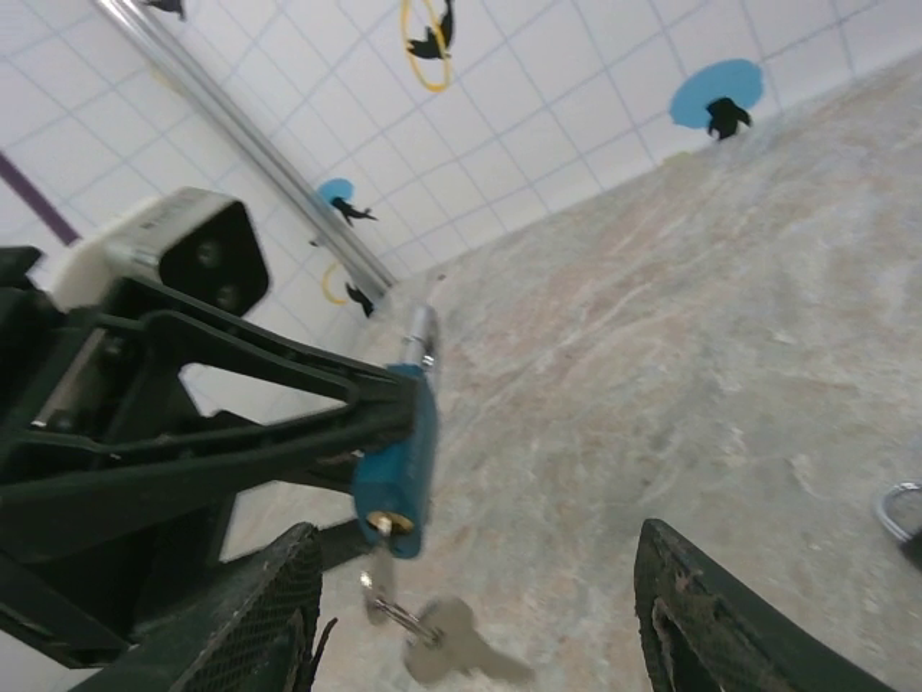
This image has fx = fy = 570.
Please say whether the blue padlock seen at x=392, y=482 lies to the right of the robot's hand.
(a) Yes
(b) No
b
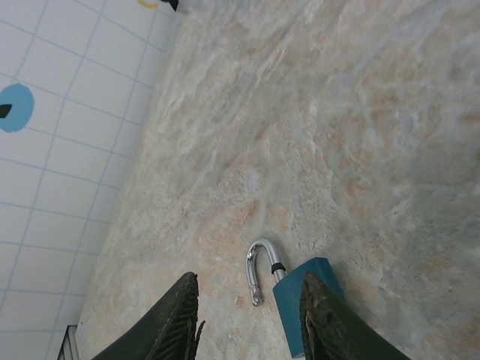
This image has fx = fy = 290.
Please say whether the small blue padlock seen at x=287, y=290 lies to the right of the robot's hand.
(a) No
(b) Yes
b
